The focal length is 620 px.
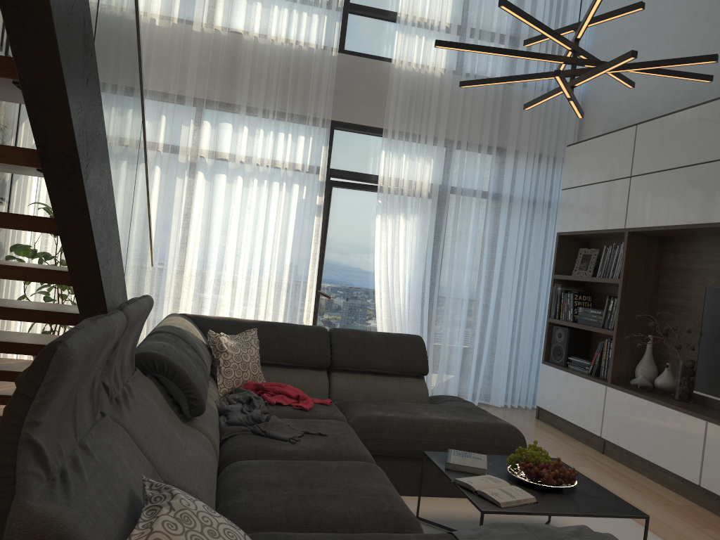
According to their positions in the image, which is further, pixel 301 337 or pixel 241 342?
pixel 301 337

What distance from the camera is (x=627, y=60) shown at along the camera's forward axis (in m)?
2.28

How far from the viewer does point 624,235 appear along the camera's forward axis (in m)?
4.95

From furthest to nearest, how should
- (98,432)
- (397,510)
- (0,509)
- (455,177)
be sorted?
(455,177) > (397,510) > (98,432) > (0,509)

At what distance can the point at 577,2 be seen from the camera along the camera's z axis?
236 inches

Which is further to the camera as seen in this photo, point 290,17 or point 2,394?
point 290,17

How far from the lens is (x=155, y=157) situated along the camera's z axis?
5.26m

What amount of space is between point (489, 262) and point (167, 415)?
168 inches

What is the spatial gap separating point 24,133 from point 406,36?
10.7 feet

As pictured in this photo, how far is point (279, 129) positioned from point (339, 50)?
3.12 ft

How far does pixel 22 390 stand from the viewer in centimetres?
107

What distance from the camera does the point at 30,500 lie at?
43.0 inches

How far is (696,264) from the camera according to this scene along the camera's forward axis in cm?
436

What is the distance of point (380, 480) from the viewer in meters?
2.26

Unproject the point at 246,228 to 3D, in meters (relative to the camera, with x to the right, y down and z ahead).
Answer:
(-0.98, -0.36, 5.37)

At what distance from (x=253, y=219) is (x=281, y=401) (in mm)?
2464

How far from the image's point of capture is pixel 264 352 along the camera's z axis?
3.80 meters

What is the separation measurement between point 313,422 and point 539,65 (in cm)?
443

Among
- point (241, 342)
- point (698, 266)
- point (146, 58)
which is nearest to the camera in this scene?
point (241, 342)

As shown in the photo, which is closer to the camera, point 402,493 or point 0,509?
point 0,509

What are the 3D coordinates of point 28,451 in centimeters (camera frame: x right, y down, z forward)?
(-58, 32, 109)

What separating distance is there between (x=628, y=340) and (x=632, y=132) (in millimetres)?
1567

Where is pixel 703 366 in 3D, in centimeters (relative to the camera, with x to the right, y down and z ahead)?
(221, 62, 402)
